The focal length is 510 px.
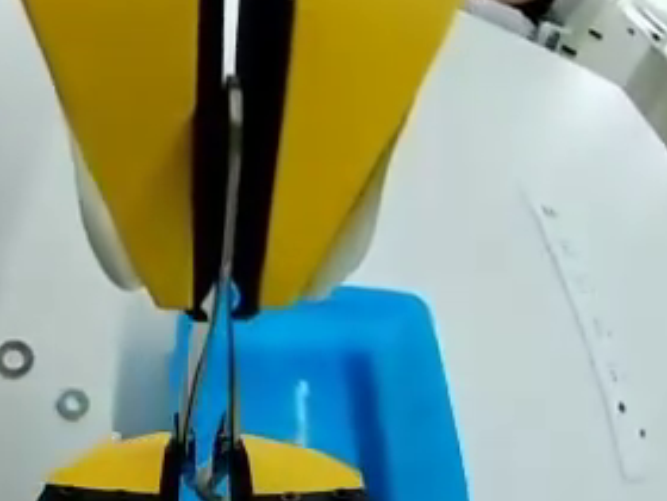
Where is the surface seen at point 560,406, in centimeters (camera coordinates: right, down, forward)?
(16.7, 11.1, 32.4)

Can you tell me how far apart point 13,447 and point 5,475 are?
14 mm

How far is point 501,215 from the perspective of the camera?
1.404 ft

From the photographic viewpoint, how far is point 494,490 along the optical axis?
264 mm

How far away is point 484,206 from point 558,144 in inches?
9.57

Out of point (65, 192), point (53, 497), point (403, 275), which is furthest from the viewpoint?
point (403, 275)

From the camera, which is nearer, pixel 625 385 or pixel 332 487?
pixel 332 487

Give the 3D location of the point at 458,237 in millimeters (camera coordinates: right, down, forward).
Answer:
(98, -9, 386)

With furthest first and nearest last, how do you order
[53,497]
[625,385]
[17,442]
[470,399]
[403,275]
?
[625,385] > [403,275] > [470,399] > [17,442] > [53,497]

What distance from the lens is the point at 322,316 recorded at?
0.245 metres

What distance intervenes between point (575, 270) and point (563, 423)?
0.532ft

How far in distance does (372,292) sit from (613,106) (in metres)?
0.854

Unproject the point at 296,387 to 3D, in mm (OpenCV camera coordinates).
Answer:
(-17, 70, 252)

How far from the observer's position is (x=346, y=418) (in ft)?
0.830

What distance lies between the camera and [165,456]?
0.090m

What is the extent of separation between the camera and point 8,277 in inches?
8.64

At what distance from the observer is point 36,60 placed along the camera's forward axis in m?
0.325

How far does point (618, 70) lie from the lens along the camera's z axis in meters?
2.673

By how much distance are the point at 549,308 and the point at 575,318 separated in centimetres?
3.2

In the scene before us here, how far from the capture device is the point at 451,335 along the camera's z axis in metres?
0.322

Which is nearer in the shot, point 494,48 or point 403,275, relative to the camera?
point 403,275

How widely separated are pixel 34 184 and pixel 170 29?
27.3 centimetres

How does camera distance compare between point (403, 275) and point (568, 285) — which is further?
point (568, 285)
